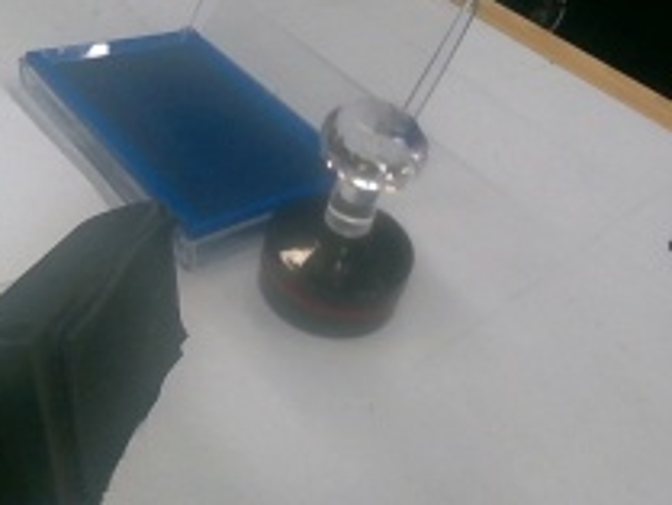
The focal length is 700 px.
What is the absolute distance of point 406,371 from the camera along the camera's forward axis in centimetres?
23.8

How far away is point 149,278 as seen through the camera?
86mm

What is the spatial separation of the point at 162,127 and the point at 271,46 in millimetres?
82

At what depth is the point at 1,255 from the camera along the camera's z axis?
238 millimetres

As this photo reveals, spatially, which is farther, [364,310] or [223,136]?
[223,136]

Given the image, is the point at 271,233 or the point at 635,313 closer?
the point at 271,233

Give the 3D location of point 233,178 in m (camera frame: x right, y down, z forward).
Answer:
(-0.039, -0.029, 0.272)

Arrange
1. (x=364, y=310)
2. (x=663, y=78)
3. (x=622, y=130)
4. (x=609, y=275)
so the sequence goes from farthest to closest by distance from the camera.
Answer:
1. (x=663, y=78)
2. (x=622, y=130)
3. (x=609, y=275)
4. (x=364, y=310)

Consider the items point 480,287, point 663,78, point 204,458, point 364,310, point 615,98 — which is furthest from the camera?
point 663,78

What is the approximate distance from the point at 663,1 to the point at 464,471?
1.899m

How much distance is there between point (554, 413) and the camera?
0.780 ft

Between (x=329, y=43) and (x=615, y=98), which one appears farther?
(x=615, y=98)

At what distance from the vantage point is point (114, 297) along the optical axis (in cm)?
7.6

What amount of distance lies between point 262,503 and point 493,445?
7.6cm

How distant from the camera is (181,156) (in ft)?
0.907

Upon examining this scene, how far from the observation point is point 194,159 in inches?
10.90

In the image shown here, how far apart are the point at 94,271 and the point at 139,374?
15 millimetres

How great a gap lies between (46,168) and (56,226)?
3.5cm

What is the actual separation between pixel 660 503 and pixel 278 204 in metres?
0.165

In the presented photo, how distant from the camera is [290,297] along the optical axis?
0.236m

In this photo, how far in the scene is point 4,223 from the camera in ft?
0.820

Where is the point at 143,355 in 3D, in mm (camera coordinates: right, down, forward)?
(-23, 12, 86)

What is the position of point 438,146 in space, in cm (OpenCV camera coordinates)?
(5.3, -5.4, 35.3)
